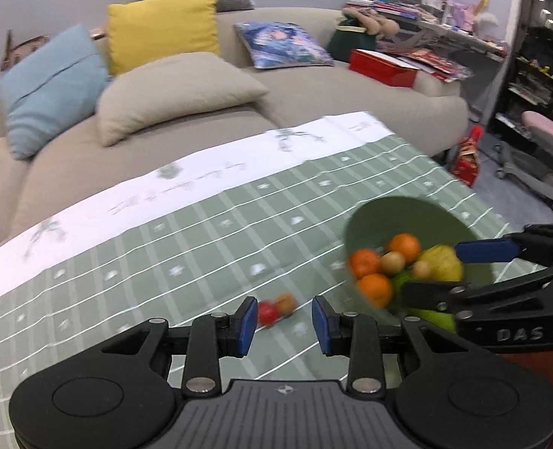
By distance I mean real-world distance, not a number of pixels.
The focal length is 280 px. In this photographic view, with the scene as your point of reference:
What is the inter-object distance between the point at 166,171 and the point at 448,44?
1.750 m

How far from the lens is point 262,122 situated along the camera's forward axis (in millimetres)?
688

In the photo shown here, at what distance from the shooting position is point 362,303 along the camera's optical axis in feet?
0.830

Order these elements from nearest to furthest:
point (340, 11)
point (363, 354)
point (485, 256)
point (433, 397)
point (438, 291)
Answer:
point (433, 397) → point (363, 354) → point (438, 291) → point (485, 256) → point (340, 11)

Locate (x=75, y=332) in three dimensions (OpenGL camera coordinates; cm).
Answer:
(-26.8, -13.9, -28.2)

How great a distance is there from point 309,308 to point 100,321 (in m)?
0.270

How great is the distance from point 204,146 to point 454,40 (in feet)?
5.122

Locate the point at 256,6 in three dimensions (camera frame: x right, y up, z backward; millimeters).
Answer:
(-110, 1109, -1113)

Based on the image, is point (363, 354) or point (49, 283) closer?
point (363, 354)

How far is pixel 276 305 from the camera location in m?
0.309

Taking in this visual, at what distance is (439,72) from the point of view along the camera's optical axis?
0.975 m

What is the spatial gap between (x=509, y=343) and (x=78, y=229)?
566 millimetres

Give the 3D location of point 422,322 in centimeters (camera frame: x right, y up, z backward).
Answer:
(5.4, -3.6, -8.9)

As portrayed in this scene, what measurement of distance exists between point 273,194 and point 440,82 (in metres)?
1.051

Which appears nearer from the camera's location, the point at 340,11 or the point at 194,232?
the point at 194,232

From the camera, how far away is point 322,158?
0.549 m

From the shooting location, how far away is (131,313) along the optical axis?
0.311 meters

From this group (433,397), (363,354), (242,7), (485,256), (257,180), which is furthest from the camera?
(242,7)

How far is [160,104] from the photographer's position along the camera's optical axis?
1.990 ft

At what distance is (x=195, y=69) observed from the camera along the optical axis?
70.8cm

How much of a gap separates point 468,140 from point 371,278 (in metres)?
1.277

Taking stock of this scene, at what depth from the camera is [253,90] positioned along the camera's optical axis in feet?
2.272

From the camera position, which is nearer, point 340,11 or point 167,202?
point 167,202
